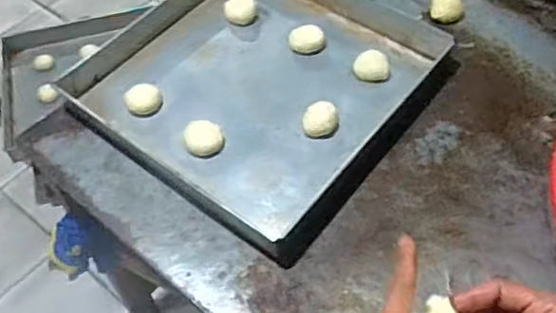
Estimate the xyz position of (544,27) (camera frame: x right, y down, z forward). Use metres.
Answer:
(0.469, -0.227, 1.027)

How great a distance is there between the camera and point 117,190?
0.85m

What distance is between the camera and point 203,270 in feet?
2.52

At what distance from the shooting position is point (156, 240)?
2.624 ft

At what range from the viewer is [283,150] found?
0.89 meters

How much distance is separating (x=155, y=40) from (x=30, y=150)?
27.8 centimetres

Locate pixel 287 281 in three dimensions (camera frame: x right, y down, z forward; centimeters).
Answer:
(1.3, 16.2, 75.6)

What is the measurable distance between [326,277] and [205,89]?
1.240 feet

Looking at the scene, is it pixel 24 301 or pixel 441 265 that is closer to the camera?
pixel 441 265

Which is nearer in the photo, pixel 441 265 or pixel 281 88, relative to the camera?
pixel 441 265

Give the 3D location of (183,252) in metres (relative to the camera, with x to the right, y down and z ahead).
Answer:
(-0.127, 0.130, 0.786)

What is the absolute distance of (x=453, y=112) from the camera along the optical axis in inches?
35.46

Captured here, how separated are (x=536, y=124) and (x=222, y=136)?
48.1 centimetres

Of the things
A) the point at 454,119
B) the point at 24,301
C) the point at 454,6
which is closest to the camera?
the point at 454,119

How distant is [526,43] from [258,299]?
66.5 cm

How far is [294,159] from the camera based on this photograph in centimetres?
87.1

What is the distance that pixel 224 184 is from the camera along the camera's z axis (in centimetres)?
83.8

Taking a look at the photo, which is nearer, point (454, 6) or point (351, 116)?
point (351, 116)

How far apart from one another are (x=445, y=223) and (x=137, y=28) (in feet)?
1.91

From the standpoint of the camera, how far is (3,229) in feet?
5.50

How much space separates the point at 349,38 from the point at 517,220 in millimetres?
425

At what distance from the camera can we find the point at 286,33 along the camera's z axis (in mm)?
1030

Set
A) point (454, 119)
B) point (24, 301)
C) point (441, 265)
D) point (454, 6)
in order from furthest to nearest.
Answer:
1. point (24, 301)
2. point (454, 6)
3. point (454, 119)
4. point (441, 265)
